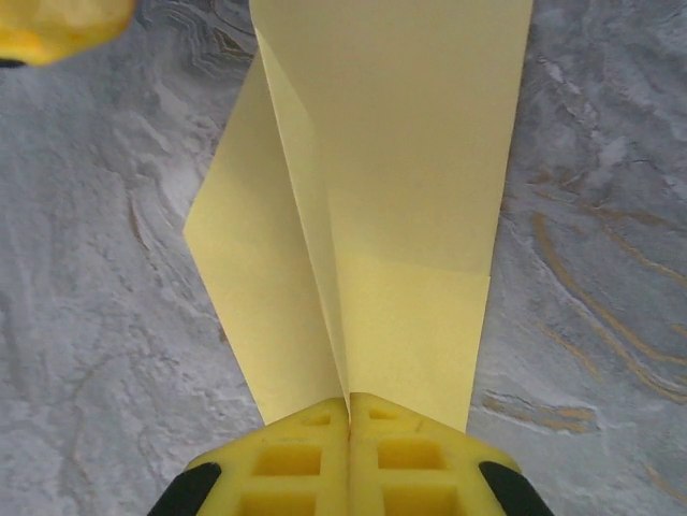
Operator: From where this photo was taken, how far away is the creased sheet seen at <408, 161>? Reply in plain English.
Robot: From where the picture was taken, the creased sheet seen at <408, 161> is about 12.6 cm away.
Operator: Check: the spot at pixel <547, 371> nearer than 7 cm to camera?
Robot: nope
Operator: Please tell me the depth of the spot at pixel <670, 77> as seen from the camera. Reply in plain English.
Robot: In camera coordinates, the spot at pixel <670, 77> has a depth of 11.5 cm.
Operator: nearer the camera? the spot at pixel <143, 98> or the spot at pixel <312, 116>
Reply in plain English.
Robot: In this photo, of the spot at pixel <143, 98> and the spot at pixel <312, 116>, the one closer to the camera is the spot at pixel <312, 116>.
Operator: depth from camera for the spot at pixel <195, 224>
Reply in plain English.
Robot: The spot at pixel <195, 224> is at a depth of 14.0 cm.
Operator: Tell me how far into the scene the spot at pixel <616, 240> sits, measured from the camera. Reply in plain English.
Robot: From where the picture was taken, the spot at pixel <616, 240> is about 10.4 cm away.
